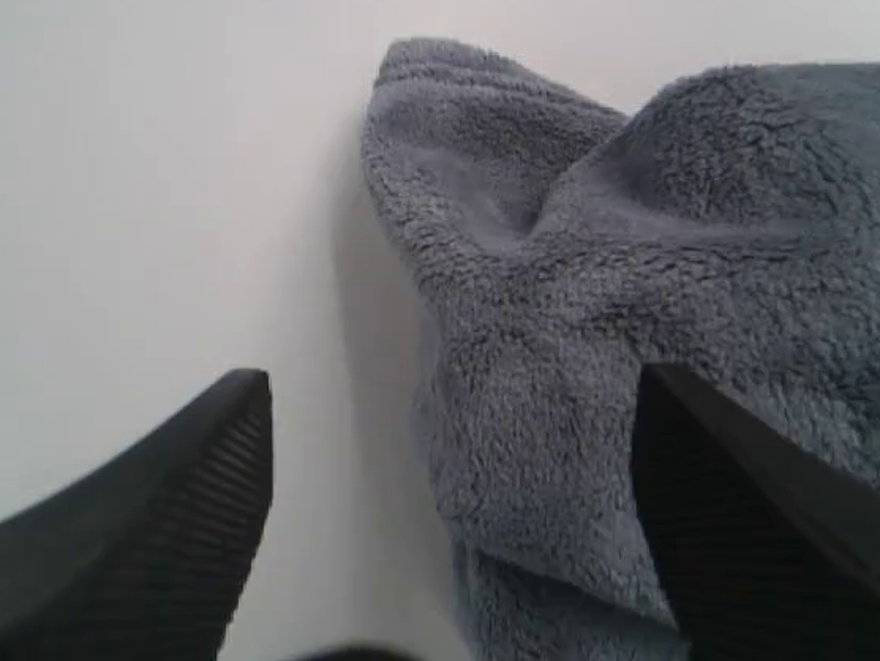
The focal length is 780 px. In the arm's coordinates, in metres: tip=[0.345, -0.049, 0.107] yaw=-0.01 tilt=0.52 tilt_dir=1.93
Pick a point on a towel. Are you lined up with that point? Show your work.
Towel: at (749, 233)
Spot straight below the gripper: (491, 428)
Gap right in the picture ≈ 0.051 m
Gap up in the picture ≈ 0.038 m
Picture right, in the arm's axes = (cos(yaw), sin(yaw)) = (cos(-0.01), sin(-0.01)) = (1.000, -0.010)
Picture up, in the arm's axes = (-sin(yaw), cos(yaw)) = (0.010, 1.000)
Move = gap right × picture right + gap up × picture up = 0.051 × (1.000, -0.010) + 0.038 × (0.010, 1.000) = (0.051, 0.037) m
Goal = tip + move = (0.345, -0.049) + (0.051, 0.037) = (0.396, -0.012) m
Distance to move = √(0.051² + 0.037²) = 0.063 m
Lined up (within 0.02 m)? 0.063 ≥ 0.02, so no
